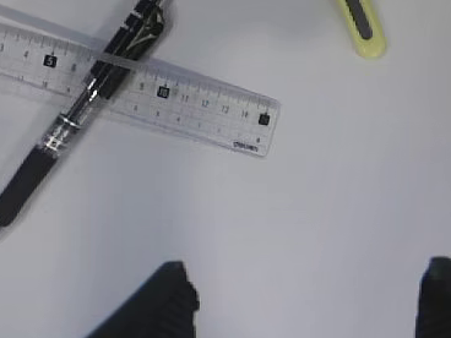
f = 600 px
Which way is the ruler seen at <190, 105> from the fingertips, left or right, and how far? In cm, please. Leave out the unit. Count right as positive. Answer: -5.1
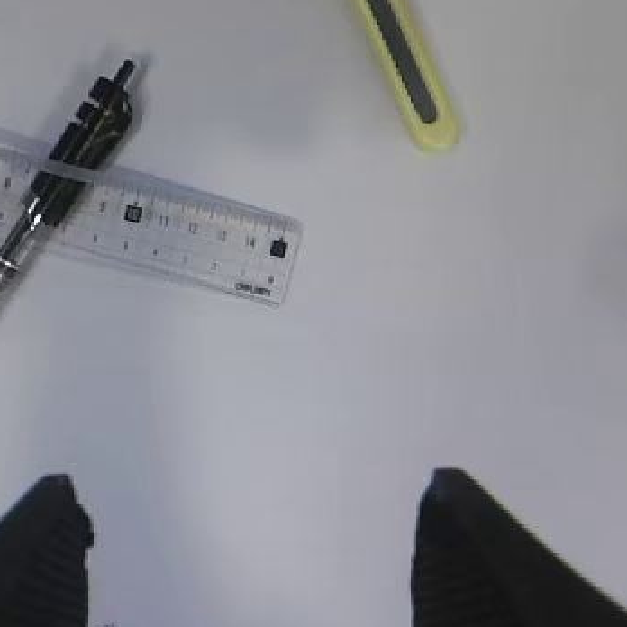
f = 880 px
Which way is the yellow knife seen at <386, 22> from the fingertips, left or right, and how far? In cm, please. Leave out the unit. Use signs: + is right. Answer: 4.9
